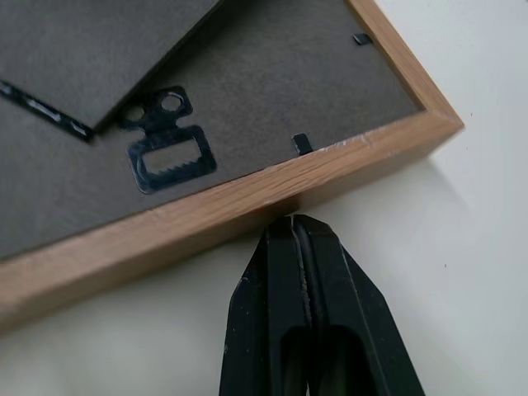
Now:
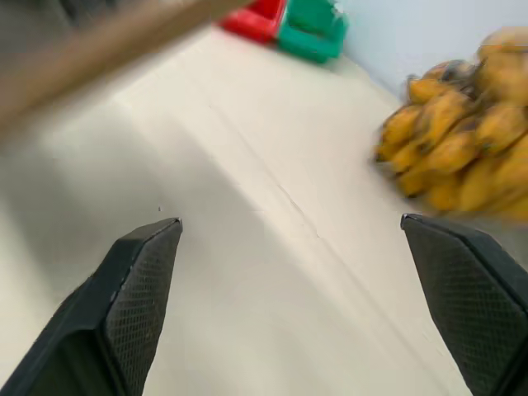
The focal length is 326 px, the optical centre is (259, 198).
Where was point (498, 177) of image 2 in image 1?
out of view
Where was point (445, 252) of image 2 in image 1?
on the gripper
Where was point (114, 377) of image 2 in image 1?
on the gripper
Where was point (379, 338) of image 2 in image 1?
out of view
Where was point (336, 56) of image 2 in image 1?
out of view
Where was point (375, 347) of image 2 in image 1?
out of view
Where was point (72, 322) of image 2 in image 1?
on the gripper
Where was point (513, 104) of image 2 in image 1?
out of view
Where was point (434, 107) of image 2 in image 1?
out of view
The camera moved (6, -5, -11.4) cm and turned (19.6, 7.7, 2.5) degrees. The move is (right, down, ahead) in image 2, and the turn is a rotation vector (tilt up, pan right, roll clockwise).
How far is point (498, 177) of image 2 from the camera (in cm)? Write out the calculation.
Same point in image 1: out of view, so can't triangulate
Depth by eye ≈ 34.8 cm
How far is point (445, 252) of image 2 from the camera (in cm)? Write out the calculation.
Same point in image 1: it moves with the camera, so can't triangulate
Depth by eye ≈ 7.9 cm
